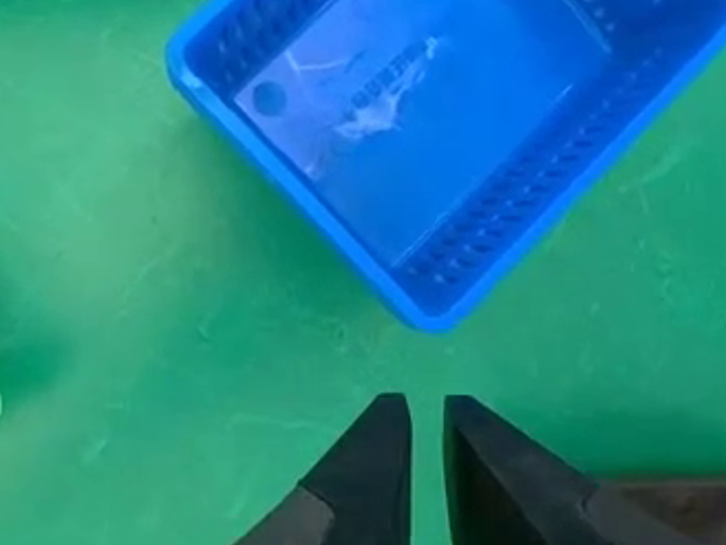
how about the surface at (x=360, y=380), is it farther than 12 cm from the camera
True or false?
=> true
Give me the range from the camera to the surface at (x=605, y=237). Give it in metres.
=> 0.296 m
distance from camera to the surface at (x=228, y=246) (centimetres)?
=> 26.4 cm
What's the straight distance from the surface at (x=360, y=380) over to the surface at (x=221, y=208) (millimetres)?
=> 84 mm
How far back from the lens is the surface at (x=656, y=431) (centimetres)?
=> 30.3 cm
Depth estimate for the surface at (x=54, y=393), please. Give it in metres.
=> 0.252 m
